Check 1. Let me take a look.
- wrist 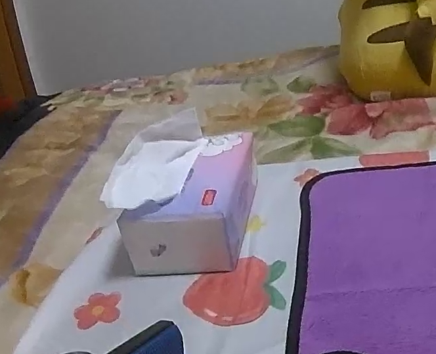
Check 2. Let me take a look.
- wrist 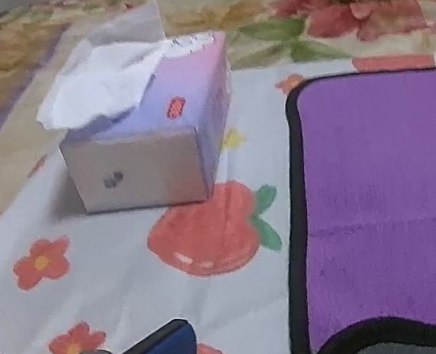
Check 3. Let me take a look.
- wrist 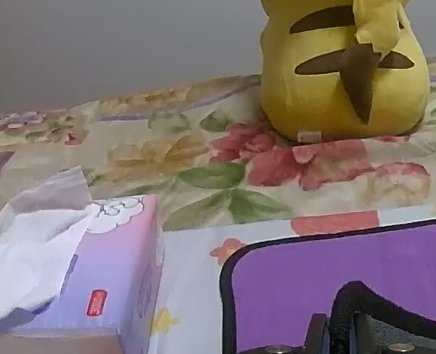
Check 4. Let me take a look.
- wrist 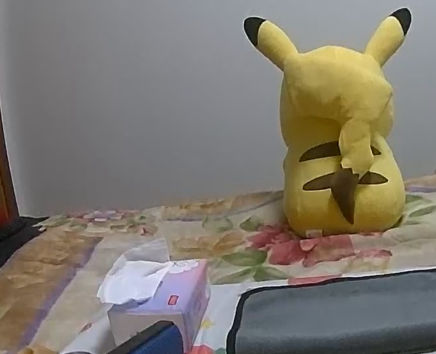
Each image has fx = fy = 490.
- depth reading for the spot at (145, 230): 1063 millimeters.
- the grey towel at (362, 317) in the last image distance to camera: 509 millimeters.
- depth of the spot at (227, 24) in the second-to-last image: 1568 millimeters.
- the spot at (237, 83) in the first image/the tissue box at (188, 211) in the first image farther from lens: The spot at (237, 83) in the first image.
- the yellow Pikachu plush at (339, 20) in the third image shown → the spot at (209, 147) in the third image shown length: 240 millimeters.
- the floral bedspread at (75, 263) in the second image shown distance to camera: 290 millimeters.
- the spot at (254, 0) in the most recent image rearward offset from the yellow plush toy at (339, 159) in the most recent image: 949 millimeters.
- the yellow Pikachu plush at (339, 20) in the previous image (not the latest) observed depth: 579 millimeters.
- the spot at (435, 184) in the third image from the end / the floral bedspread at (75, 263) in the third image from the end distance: 224 millimeters.
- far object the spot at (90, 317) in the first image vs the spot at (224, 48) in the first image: The spot at (224, 48) in the first image.
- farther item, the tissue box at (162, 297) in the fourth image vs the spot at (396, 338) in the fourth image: The tissue box at (162, 297) in the fourth image.
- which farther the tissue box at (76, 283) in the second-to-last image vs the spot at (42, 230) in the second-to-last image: The spot at (42, 230) in the second-to-last image.
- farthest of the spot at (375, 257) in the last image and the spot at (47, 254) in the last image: The spot at (47, 254) in the last image.
